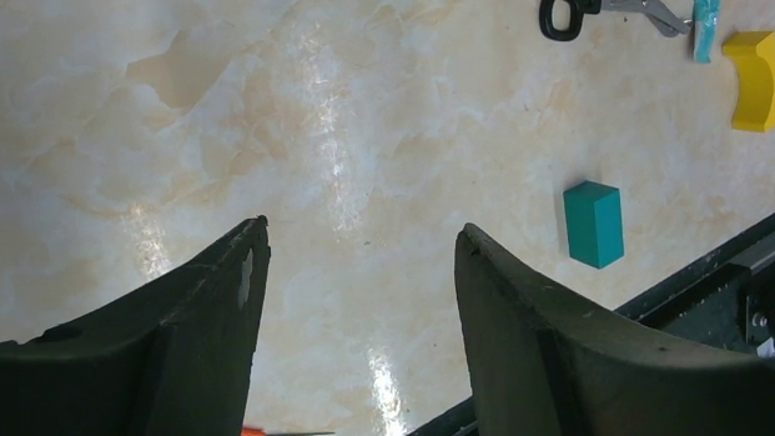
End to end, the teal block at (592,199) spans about 2.3 inches.
